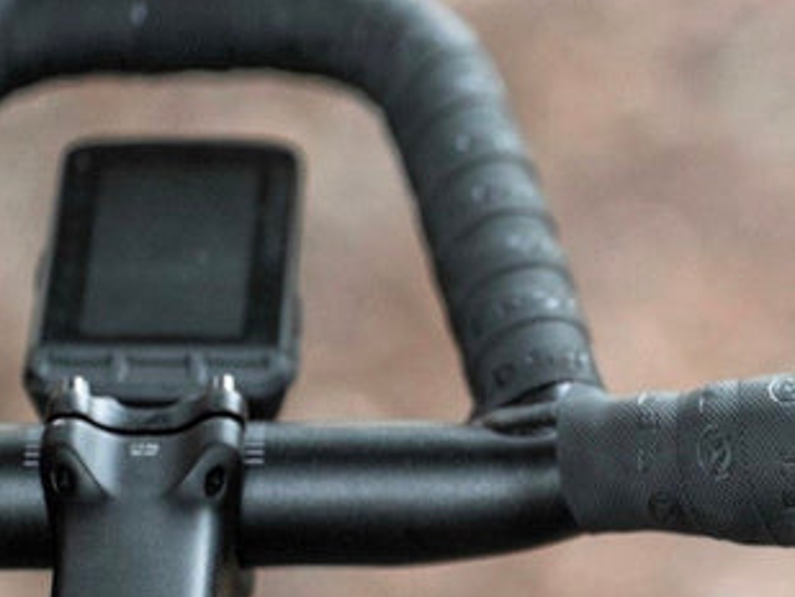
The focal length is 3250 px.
<question>Give me the range from the camera to the bike computer at (171,274).</question>
<answer>736 millimeters</answer>
